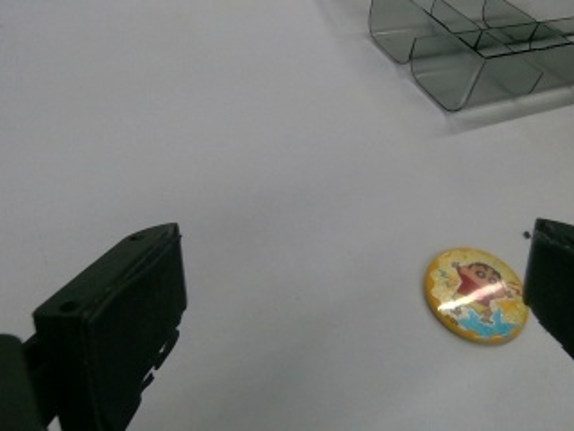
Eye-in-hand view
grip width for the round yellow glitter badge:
4.5cm.
